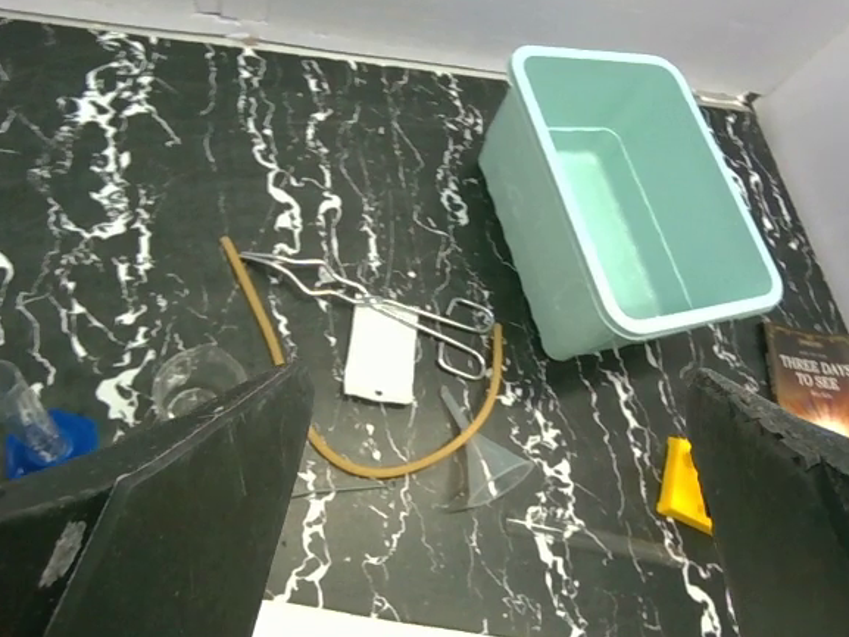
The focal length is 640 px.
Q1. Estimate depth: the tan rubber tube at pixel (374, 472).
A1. Around 0.509 m.

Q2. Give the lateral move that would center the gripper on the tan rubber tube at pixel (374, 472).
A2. Looks like 0.101 m left.

